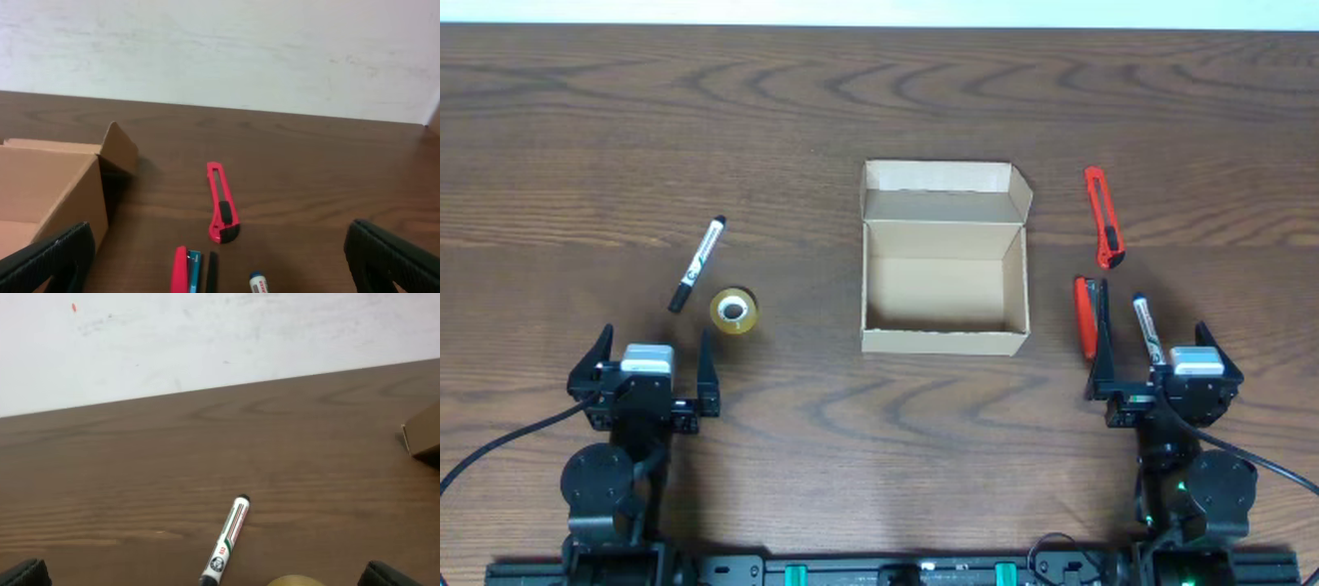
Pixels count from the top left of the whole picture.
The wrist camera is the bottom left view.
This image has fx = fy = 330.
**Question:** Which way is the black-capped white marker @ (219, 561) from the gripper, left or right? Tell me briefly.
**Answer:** Horizontally, the black-capped white marker @ (219, 561) is offset from the gripper to the right.

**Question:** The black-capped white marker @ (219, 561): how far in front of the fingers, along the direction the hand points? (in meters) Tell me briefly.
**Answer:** Looking down the gripper's axis, the fingertips are behind the black-capped white marker @ (219, 561) by 0.136m.

